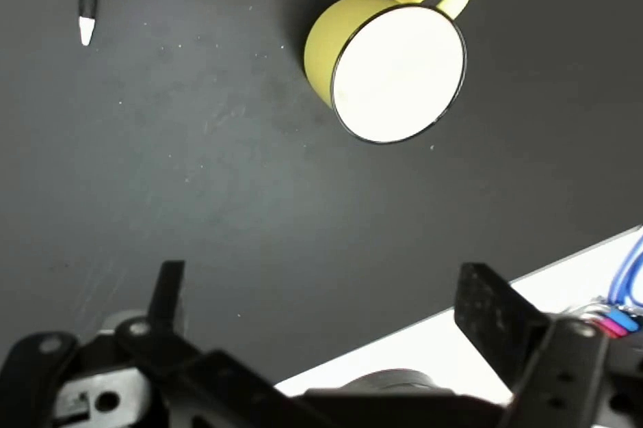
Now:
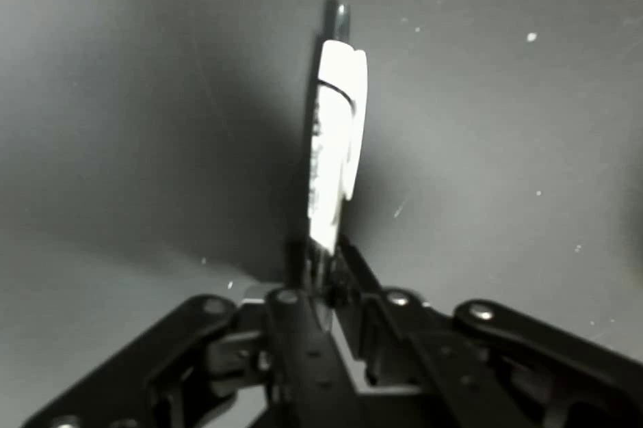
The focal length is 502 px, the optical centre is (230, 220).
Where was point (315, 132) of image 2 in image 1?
out of view
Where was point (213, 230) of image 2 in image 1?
out of view
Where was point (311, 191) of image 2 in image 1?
out of view
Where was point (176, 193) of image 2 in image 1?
out of view
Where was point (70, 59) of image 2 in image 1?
out of view
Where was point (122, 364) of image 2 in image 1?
on the gripper
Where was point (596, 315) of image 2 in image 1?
[258, 51]
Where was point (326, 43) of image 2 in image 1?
out of view
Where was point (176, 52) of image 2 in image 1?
out of view
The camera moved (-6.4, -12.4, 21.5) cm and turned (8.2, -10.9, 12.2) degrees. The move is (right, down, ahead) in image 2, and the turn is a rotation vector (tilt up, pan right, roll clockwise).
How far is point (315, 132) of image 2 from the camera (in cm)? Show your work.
In image 1: out of view, so can't triangulate
Depth ≈ 15.3 cm
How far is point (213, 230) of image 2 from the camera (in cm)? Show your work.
In image 1: out of view, so can't triangulate
Depth ≈ 16.5 cm
